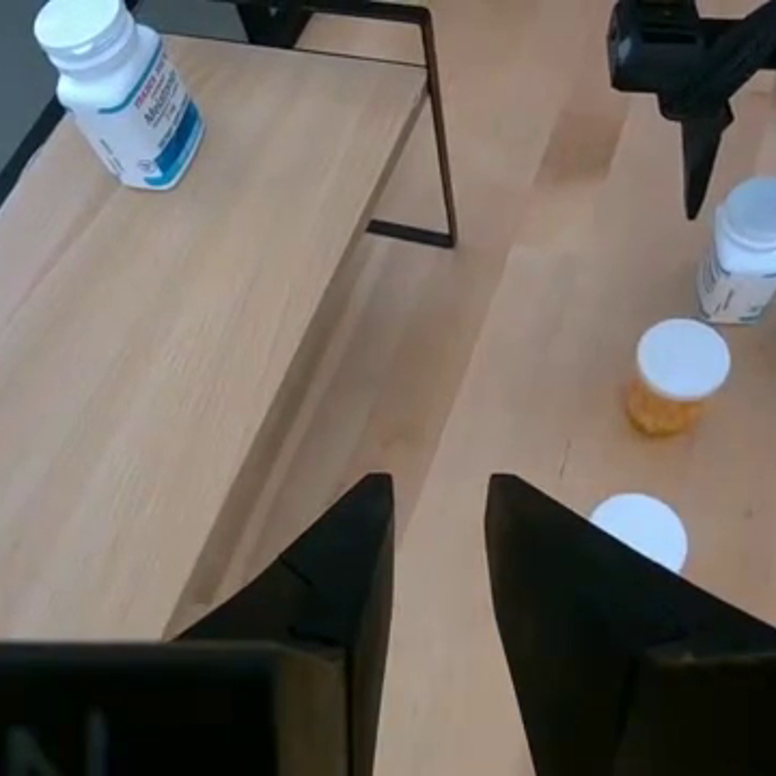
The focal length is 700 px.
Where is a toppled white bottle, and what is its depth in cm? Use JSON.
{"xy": [764, 212], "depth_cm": 36.7}
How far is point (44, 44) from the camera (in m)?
0.30
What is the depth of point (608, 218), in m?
0.48
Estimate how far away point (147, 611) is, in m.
0.26
